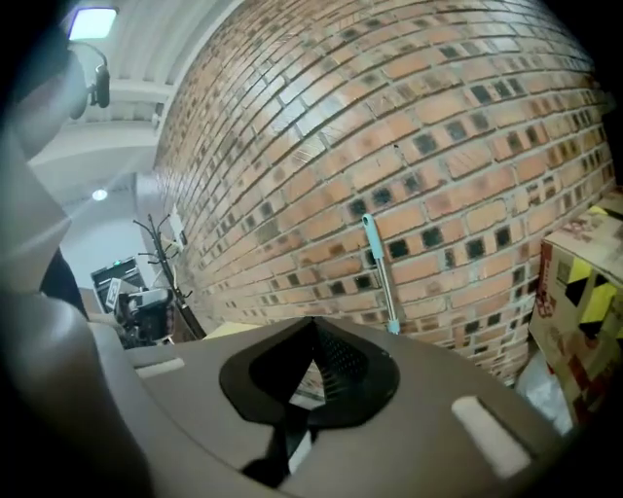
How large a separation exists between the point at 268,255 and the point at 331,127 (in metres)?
0.424

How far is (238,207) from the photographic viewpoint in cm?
49.9

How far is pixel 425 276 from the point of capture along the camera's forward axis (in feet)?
0.958

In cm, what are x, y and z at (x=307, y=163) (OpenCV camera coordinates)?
(-1.2, -20.8, 33.8)

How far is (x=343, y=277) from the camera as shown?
394 millimetres

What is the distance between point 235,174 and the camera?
18.09 inches

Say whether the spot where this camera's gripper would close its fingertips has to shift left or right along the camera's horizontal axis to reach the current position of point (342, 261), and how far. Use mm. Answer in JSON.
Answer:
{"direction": "right", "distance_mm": 87}

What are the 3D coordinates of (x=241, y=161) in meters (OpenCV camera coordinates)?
(-0.238, -0.288, 0.429)

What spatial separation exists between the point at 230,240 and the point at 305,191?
418 mm

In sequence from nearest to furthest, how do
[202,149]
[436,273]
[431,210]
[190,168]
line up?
[431,210]
[436,273]
[202,149]
[190,168]

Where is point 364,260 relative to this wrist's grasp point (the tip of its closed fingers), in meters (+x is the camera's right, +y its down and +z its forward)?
(0.138, -0.019, 0.245)

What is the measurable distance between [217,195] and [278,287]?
1.515ft

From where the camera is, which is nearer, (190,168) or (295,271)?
(295,271)

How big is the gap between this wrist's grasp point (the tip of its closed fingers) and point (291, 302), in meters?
0.452

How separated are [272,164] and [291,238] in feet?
0.738

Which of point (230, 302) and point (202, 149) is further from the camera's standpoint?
point (230, 302)

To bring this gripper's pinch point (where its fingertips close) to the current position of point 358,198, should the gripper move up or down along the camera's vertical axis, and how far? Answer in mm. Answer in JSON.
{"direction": "up", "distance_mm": 161}

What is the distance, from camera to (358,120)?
25.3 centimetres

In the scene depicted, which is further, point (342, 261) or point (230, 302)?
point (230, 302)

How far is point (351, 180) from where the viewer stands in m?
0.306

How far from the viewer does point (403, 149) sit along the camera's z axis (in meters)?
0.237

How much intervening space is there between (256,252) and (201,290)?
93.5 cm

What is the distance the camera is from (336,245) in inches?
14.72

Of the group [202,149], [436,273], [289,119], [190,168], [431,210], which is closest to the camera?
[431,210]

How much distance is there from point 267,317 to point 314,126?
75.1 cm

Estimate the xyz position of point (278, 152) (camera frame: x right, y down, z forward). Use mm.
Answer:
(-92, -263, 360)

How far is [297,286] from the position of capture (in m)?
0.482
